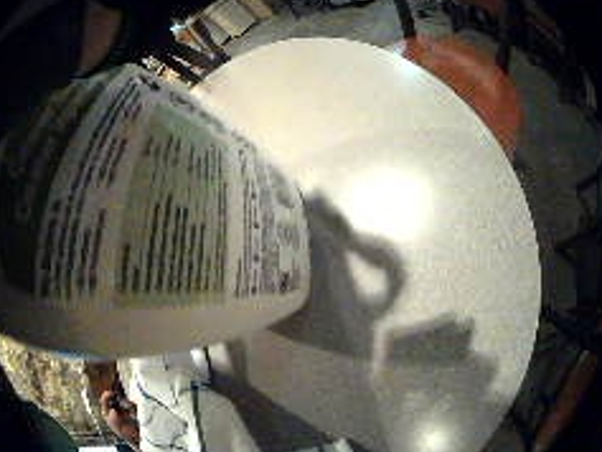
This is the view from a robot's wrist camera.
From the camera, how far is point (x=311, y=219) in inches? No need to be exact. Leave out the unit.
5
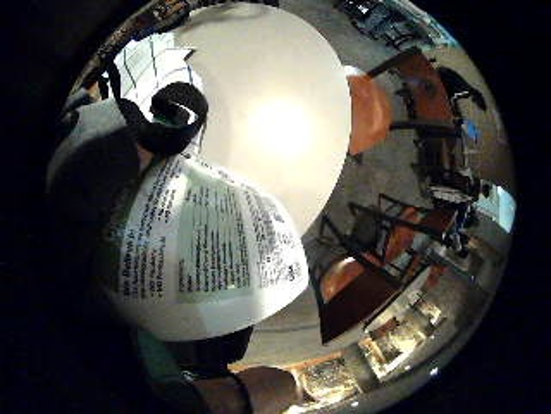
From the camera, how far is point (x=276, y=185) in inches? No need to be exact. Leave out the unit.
8
